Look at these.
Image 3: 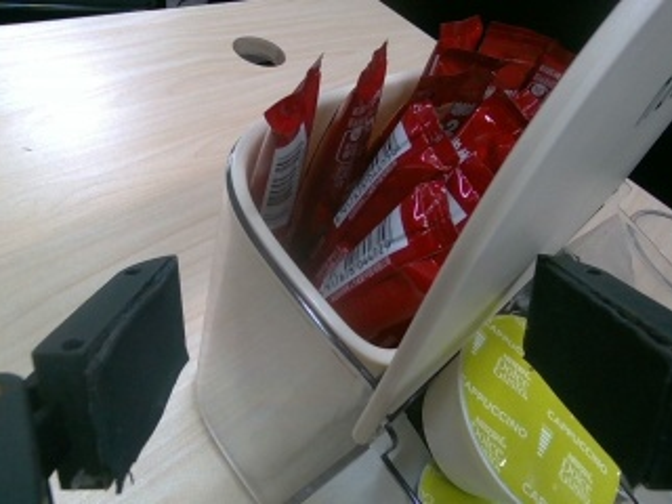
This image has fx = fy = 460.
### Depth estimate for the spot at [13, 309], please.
202 millimetres.

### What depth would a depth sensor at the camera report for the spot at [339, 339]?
92 millimetres.

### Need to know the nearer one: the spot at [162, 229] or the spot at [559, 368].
The spot at [559, 368].

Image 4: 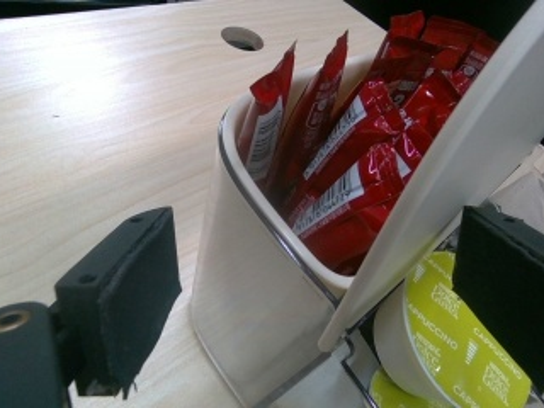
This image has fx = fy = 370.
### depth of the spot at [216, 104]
334 millimetres.

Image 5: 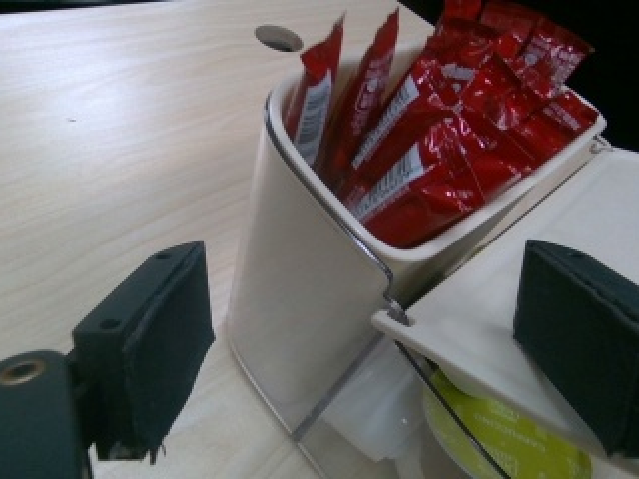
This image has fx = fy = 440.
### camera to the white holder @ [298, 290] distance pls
140 millimetres.

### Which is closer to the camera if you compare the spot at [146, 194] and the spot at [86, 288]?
The spot at [86, 288].

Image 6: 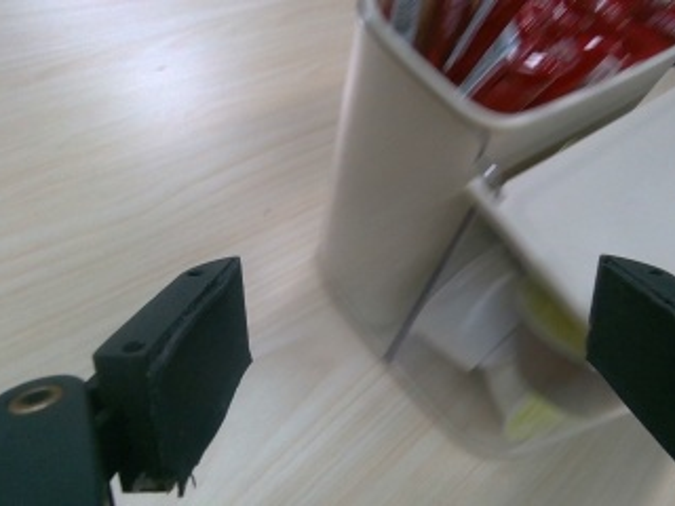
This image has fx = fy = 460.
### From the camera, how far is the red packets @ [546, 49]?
122 millimetres.

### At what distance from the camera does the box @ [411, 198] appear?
144 millimetres.

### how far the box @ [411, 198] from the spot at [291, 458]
116 millimetres.

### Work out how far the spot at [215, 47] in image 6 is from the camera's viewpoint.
337 millimetres.

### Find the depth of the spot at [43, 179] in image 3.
250 millimetres.

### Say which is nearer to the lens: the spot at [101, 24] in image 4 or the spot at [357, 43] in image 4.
The spot at [101, 24] in image 4.

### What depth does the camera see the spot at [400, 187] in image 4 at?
99 millimetres.

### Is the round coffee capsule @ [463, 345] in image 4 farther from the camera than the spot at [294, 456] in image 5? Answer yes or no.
No.

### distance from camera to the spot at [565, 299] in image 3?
80 millimetres.

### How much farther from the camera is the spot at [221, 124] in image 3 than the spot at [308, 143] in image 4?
195 millimetres.

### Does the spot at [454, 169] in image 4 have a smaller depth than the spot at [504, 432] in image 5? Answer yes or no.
Yes.

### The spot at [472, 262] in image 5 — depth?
124 millimetres.

